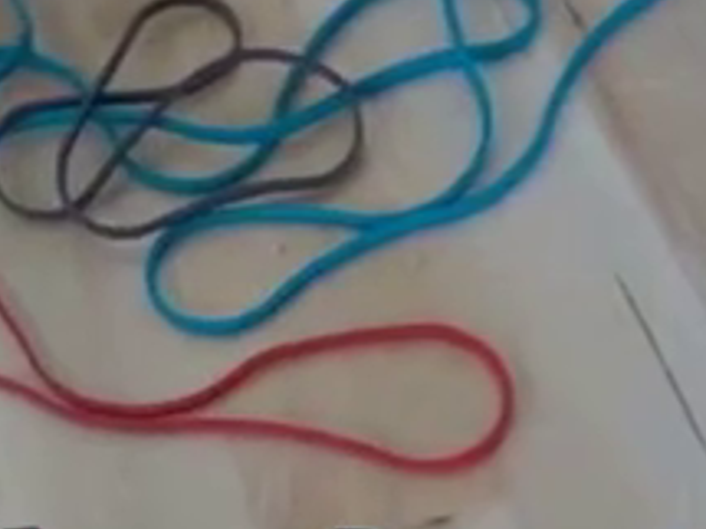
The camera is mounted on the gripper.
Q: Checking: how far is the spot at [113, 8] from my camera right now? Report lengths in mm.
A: About 259 millimeters from the camera.
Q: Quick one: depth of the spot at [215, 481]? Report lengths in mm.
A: The spot at [215, 481] sits about 198 millimeters away.
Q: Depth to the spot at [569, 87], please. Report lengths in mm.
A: 237 millimeters or so.
